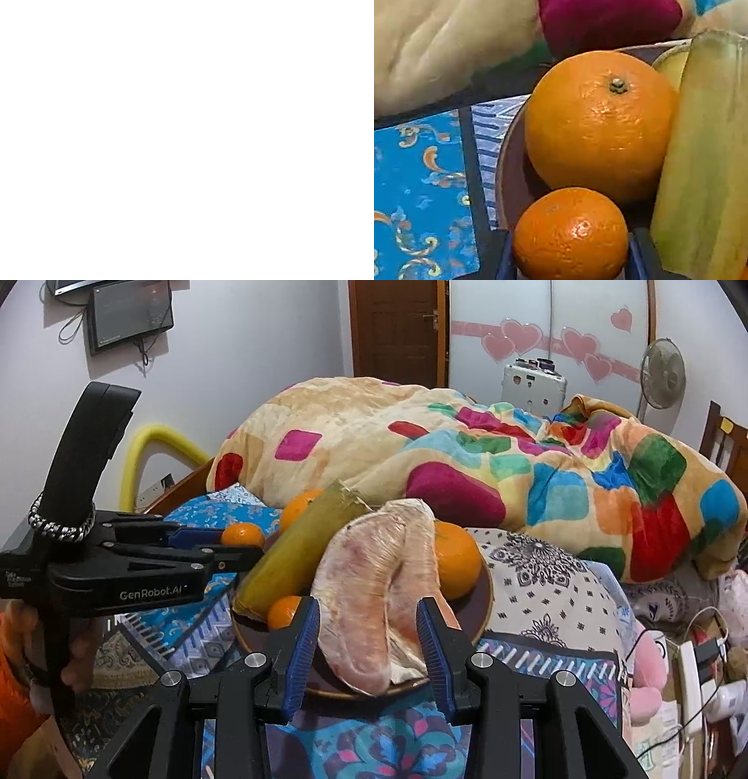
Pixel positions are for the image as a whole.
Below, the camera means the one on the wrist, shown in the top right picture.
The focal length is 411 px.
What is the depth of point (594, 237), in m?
0.106
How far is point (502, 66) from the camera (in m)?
0.364
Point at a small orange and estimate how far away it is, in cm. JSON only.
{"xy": [569, 241], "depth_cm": 10.4}
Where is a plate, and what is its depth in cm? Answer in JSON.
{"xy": [515, 188], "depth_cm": 16.7}
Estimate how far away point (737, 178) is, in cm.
11.7
